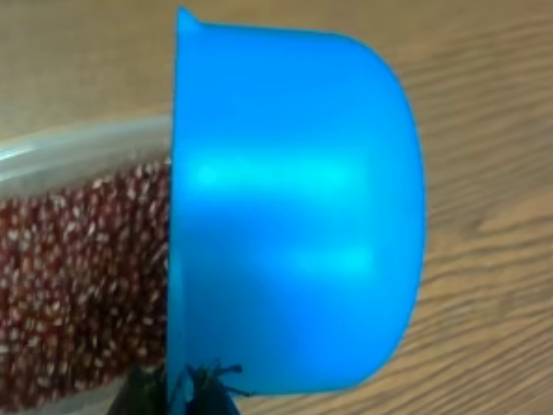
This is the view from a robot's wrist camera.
Camera-wise, the point at (73, 224) or the point at (542, 408), which is closer? Answer in a sentence.
I'd say the point at (73, 224).

Depth-wise, which is further back, the point at (520, 317) or the point at (79, 345)? Answer in a sentence.
My answer is the point at (520, 317).

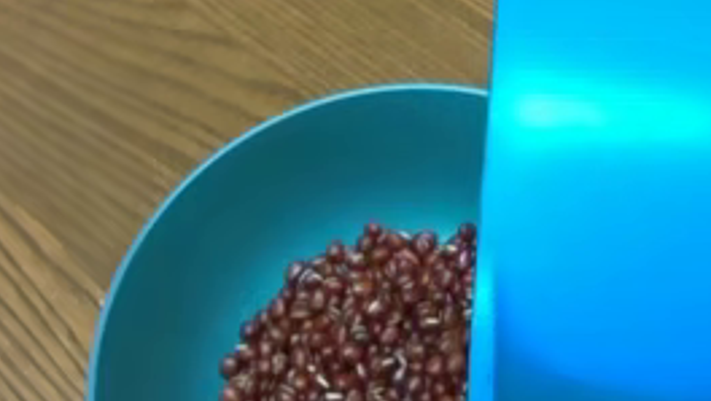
Camera-wise, the point at (564, 157) or the point at (426, 4), which is closer? Answer in a sentence.
I'd say the point at (564, 157).

Depth-wise, which is further back, the point at (125, 200) or the point at (305, 383)? Answer in a sentence.
My answer is the point at (125, 200).

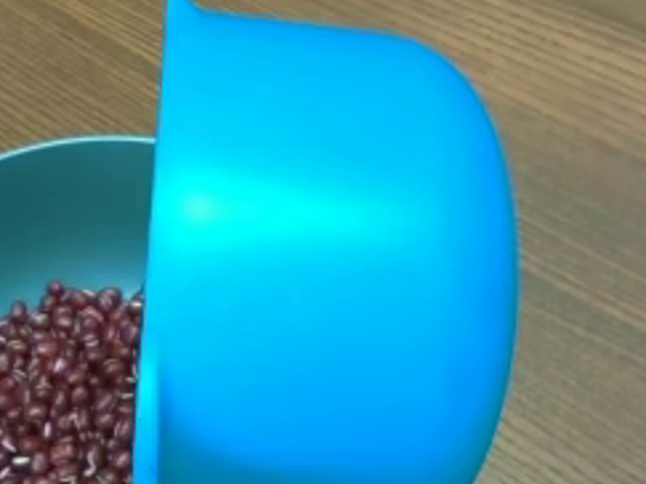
Camera-wise, the point at (429, 272) or the point at (530, 38), which is closer? Answer in a sentence.
I'd say the point at (429, 272).

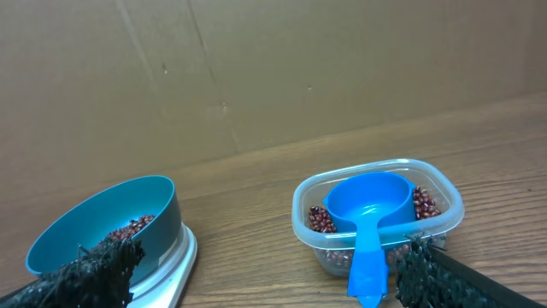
Camera-wise, the point at (435, 180) or the point at (34, 168), which is closer? Answer in a sentence.
I'd say the point at (435, 180).

